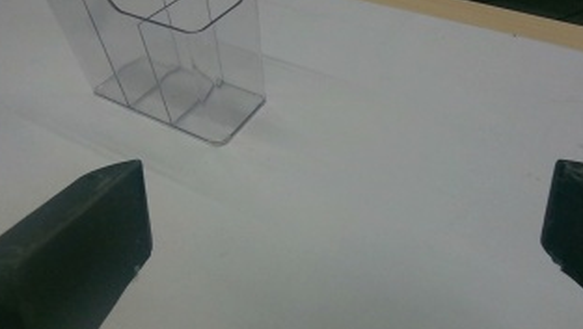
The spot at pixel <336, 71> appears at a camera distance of 0.324 metres.
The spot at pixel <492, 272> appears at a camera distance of 0.209 metres.
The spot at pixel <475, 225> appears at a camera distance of 0.228 metres.
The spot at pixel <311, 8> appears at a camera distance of 0.393 metres.
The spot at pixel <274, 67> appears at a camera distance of 0.330 metres.
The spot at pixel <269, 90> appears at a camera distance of 0.311 metres.
